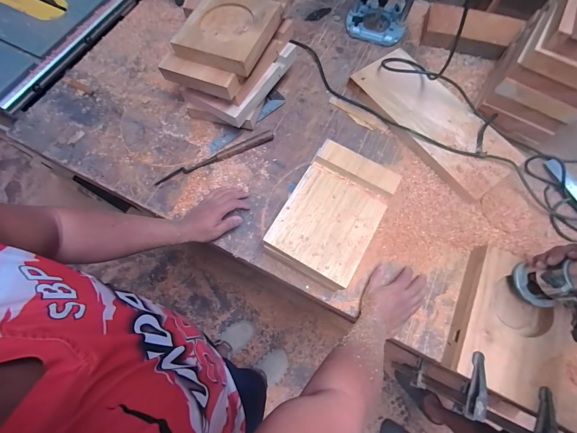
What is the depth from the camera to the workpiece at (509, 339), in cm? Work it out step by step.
Edges: (509, 252), (509, 400)
Real span parallel to the image plane: about 28.4 cm
Span in pixels = 400 - 252 = 148 px
Focal length: about 270 px
Distance from the camera = focal length * real span / span in pixels = 270 * 28.4 / 148 = 51.8 cm
